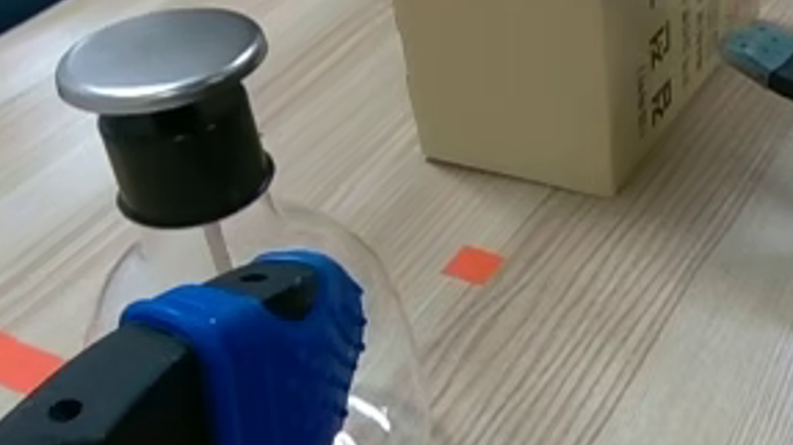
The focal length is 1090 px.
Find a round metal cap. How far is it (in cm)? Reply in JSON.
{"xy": [145, 64], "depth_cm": 25.3}
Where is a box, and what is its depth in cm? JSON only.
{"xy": [551, 67], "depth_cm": 43.2}
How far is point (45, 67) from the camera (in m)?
0.60
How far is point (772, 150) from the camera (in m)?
0.47
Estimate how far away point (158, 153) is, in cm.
25.6
